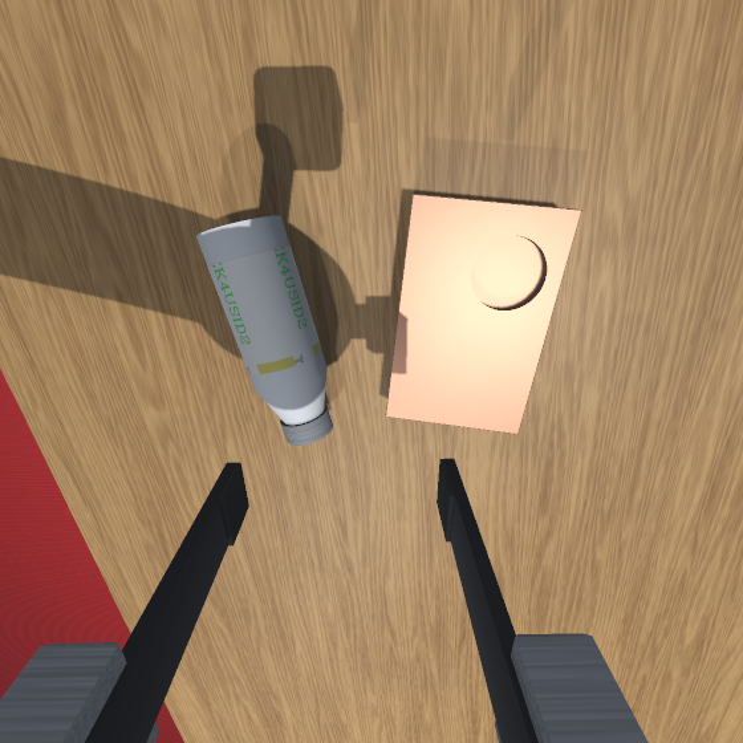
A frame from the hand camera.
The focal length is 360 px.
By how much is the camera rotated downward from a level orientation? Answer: 67°
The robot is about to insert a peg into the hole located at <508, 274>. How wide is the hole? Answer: 3.6 cm
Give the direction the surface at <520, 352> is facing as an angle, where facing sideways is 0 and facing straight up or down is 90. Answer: 90°
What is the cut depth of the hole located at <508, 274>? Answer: 0.6 cm
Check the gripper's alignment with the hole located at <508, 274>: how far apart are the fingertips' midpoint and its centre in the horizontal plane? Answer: 8.9 cm
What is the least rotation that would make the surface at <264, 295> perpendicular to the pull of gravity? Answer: 26°
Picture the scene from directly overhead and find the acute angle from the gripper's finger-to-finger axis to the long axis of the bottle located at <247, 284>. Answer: 77°
